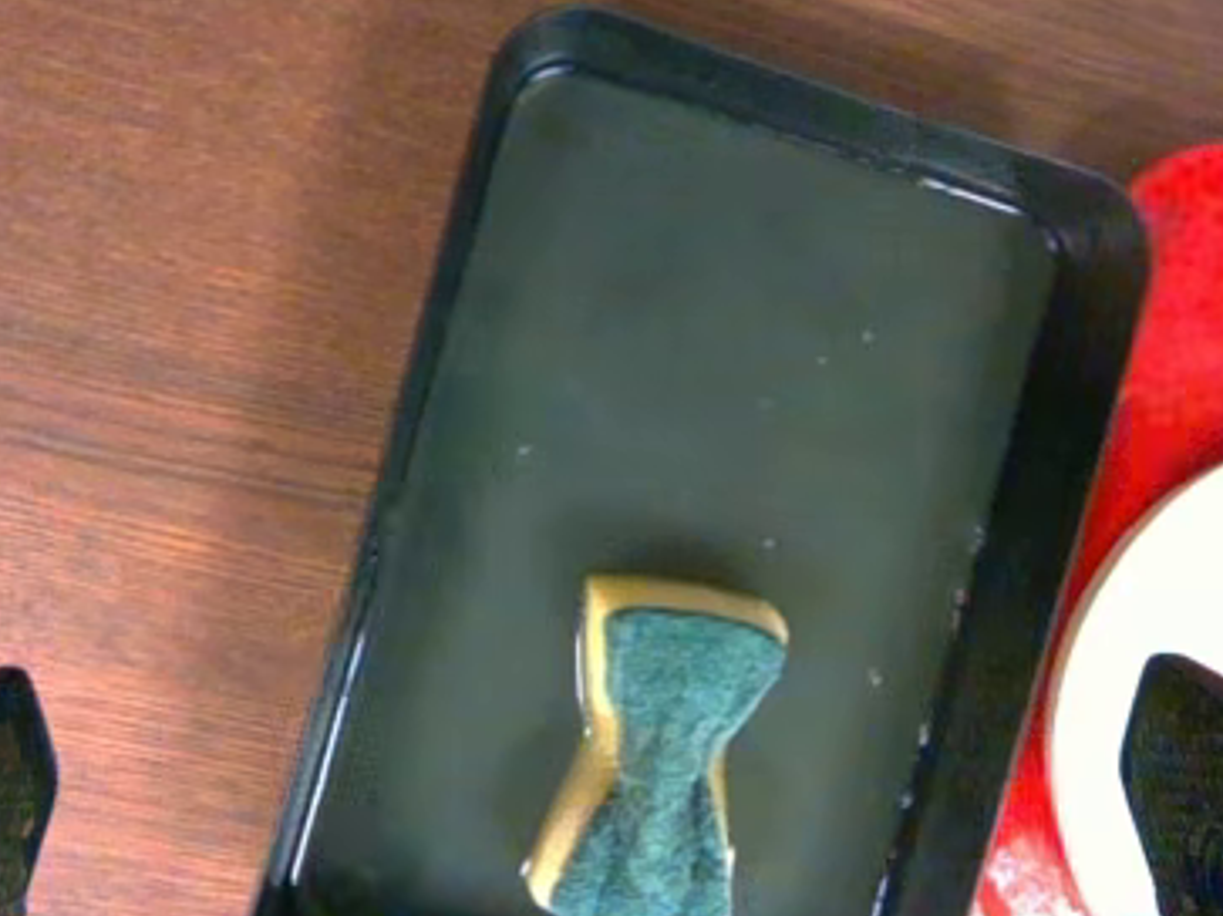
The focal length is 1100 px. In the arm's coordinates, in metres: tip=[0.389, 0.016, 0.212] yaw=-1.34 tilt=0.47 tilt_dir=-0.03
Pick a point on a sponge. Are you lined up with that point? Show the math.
Sponge: pixel (678, 641)
Going straight down, the gripper lands at: (490, 454)
Offset right in the picture ≈ 0.049 m
Offset up in the picture ≈ -0.048 m
Picture right, in the arm's axes = (cos(yaw), sin(yaw)) = (cos(-1.34), sin(-1.34)) = (0.229, -0.973)
Picture up, in the arm's axes = (-sin(yaw), cos(yaw)) = (0.973, 0.229)
Move = offset right × picture right + offset up × picture up = 0.049 × (0.229, -0.973) + (-0.048) × (0.973, 0.229) = (-0.035, -0.059) m
New position = tip + move = (0.389, 0.016) + (-0.035, -0.059) = (0.354, -0.043) m
Distance to move = √((-0.035)² + (-0.059)²) = 0.069 m
Lined up (within 0.02 m)? 0.069 ≥ 0.02, so no
